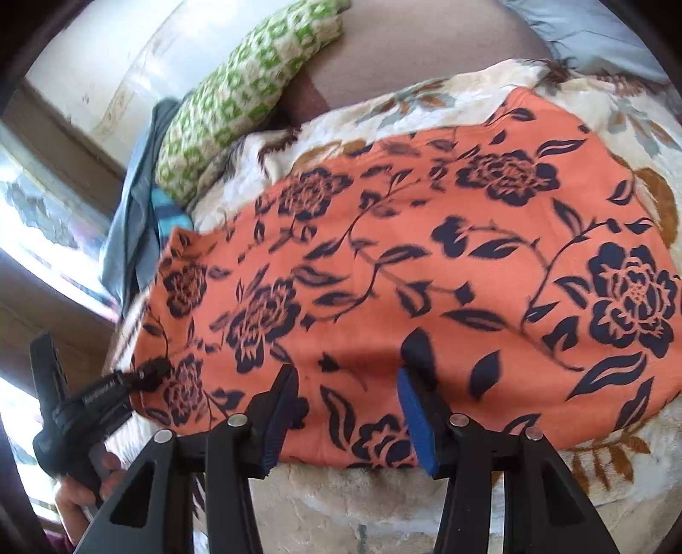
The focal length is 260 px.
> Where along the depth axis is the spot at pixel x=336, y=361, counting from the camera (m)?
0.138
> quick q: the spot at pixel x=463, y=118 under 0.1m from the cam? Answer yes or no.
no
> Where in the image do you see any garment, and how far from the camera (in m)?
x=426, y=264, 0.147m
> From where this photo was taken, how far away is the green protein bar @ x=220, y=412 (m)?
not in view
